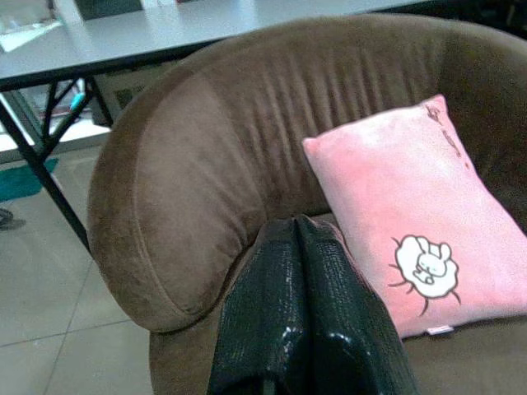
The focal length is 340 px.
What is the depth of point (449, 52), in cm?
59.5
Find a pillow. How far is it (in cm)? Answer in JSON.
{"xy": [440, 250], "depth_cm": 43.4}
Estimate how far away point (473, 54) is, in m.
0.58
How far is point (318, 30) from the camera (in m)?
0.61
